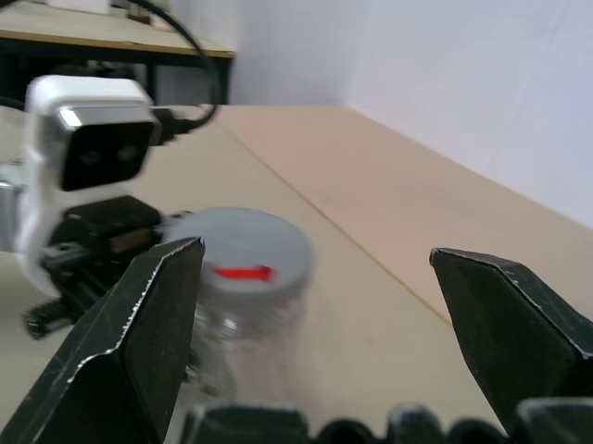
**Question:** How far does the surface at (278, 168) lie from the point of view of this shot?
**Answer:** Close to 52.7 cm.

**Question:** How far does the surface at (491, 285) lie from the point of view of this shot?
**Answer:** Close to 7.5 cm.

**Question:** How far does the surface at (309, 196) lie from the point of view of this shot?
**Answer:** Close to 46.9 cm.

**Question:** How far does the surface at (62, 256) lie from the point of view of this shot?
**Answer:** Close to 16.2 cm.

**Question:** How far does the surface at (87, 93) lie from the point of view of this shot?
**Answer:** Close to 14.8 cm.

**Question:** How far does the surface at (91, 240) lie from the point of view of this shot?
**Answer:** Close to 16.3 cm.

